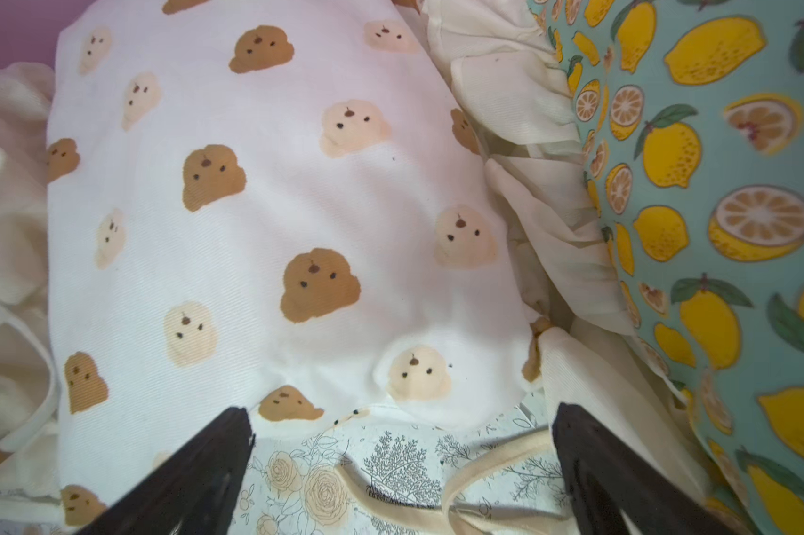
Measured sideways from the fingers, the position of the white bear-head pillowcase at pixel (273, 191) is 7.1 cm to the left.
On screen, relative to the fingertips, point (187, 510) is lower.
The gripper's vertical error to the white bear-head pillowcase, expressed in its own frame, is 3.8 cm up.
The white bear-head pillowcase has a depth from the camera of 17.1 cm.
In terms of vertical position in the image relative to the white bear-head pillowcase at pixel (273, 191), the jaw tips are further down.
